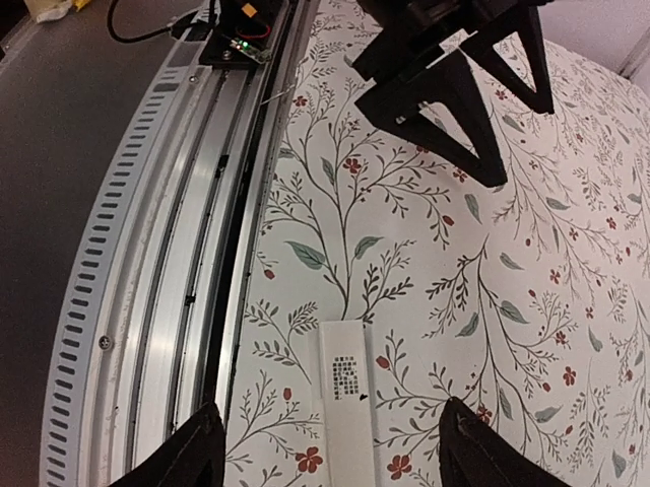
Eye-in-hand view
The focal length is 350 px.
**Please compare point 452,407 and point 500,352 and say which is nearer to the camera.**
Point 452,407

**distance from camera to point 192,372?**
217 millimetres

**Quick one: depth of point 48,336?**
209 millimetres

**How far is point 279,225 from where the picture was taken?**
269 millimetres

